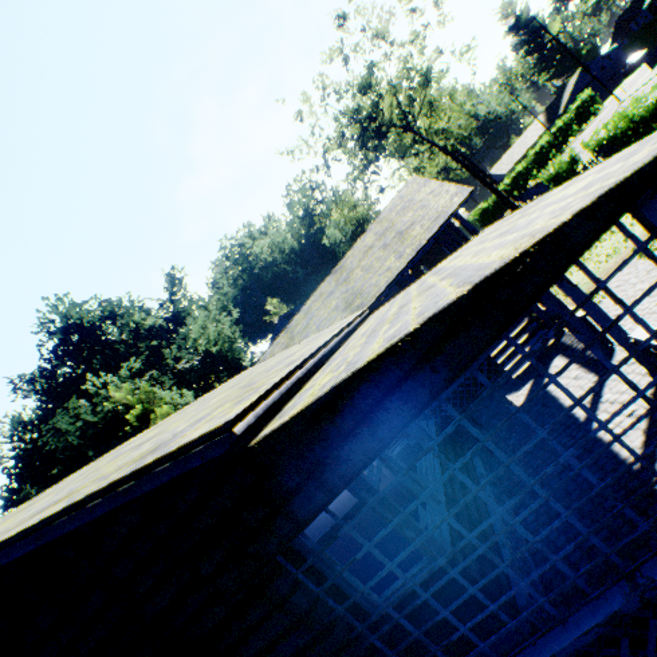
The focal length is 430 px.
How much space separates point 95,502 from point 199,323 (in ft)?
133

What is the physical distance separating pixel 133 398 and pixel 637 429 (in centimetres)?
3353

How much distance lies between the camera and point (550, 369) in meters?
10.4

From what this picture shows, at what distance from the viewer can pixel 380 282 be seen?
13308 mm

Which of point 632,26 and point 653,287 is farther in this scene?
point 632,26

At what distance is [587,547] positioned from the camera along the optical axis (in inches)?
210

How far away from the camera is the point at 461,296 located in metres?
2.81

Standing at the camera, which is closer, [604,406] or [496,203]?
[604,406]

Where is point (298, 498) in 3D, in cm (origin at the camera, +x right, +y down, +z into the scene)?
(-23, 132, 323)

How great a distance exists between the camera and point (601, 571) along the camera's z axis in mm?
4885

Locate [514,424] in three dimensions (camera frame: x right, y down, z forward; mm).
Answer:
(4409, 2276, 9789)

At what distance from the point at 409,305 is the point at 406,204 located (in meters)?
11.6

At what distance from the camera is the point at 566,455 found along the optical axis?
10.9ft

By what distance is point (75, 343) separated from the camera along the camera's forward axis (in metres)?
47.0

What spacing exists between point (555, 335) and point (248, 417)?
35.7ft

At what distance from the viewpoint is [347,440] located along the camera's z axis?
3088 mm

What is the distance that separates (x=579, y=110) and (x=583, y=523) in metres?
67.0

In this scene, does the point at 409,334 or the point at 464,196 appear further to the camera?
the point at 464,196

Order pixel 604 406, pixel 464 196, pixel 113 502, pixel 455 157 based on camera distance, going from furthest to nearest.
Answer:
pixel 455 157 > pixel 464 196 > pixel 604 406 > pixel 113 502

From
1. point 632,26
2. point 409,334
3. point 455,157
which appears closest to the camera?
point 409,334

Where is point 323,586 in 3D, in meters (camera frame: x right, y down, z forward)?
(-0.04, 2.48, 3.92)

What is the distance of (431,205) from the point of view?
13.7 m

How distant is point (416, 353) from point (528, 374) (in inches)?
383
